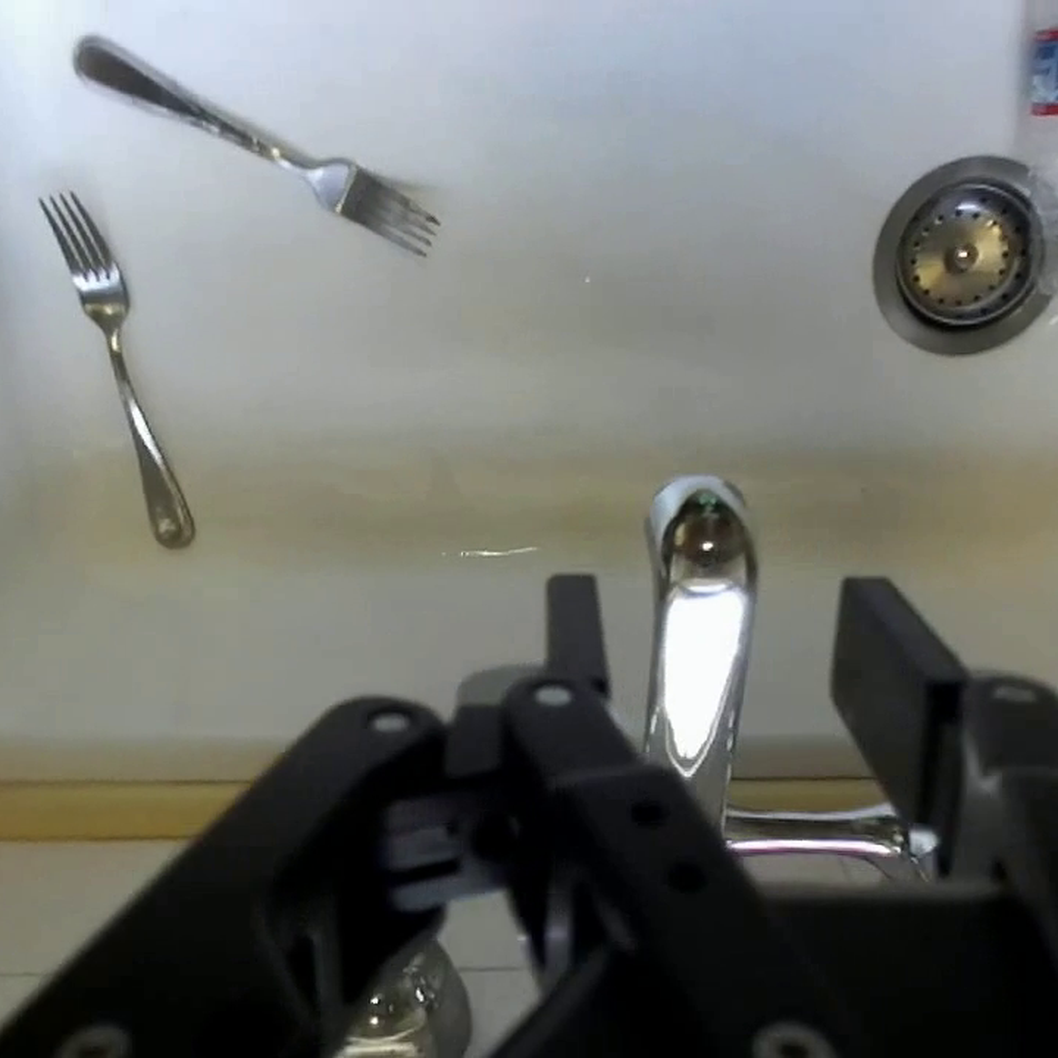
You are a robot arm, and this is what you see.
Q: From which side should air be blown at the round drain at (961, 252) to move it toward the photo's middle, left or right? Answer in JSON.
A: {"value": "right"}
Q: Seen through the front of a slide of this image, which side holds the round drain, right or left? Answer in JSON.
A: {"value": "right"}
